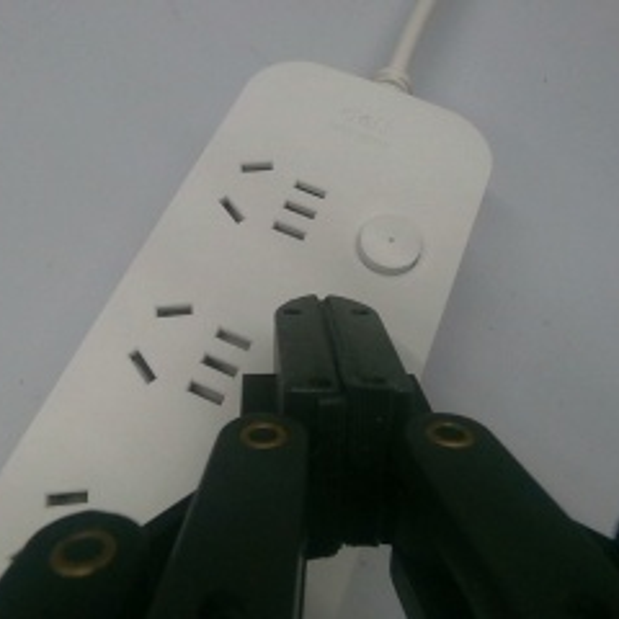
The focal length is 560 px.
So if the white power strip at (326, 202) were to go to where the round power button at (390, 241) is, what's that move in the camera's left/right, up/down and forward/back? Give it in cm. Count right and up and forward as positive.
[1.4, -1.0, -0.5]
Is the width of the round power button greater than 3 cm? True or false?
False
